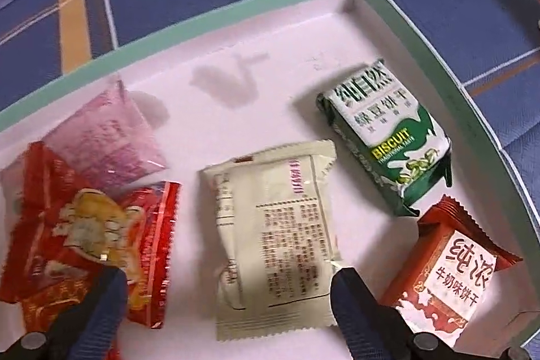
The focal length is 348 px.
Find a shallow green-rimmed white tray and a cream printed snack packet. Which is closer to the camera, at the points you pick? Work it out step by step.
Shallow green-rimmed white tray: pixel (416, 45), depth ≈ 16.6 cm
Cream printed snack packet: pixel (270, 232), depth ≈ 14.2 cm
Compare the depths: 14.2 < 16.6
Closer to the camera: cream printed snack packet
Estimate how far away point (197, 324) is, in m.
0.16
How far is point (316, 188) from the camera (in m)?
0.14
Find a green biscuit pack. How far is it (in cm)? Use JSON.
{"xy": [386, 135], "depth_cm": 14.7}
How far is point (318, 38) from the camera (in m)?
0.20
